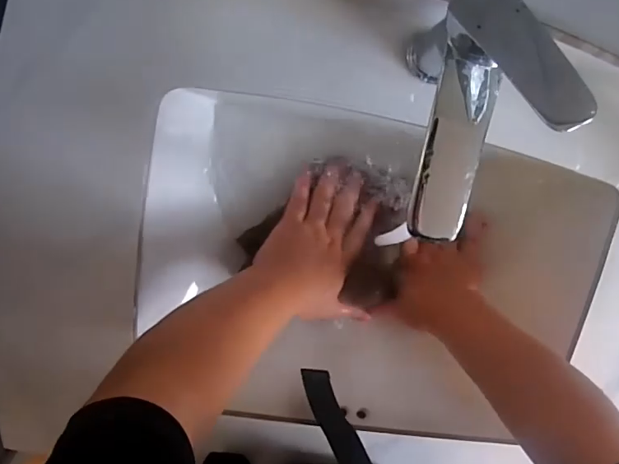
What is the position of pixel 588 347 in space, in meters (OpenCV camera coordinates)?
(0.290, 0.110, 0.462)

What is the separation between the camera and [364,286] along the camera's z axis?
0.530 metres

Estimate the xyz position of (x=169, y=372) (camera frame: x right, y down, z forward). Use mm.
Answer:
(-88, 82, 297)

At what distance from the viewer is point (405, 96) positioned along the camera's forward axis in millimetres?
400

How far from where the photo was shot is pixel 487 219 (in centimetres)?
53.5

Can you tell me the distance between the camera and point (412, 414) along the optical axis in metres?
0.496

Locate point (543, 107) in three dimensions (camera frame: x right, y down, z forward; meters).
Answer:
(0.115, -0.070, 0.238)

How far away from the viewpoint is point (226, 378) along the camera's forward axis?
338 mm

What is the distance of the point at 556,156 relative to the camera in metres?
0.425

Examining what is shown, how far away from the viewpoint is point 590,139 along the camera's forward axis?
416mm

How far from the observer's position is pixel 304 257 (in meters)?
0.510

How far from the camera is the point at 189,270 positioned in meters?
0.516
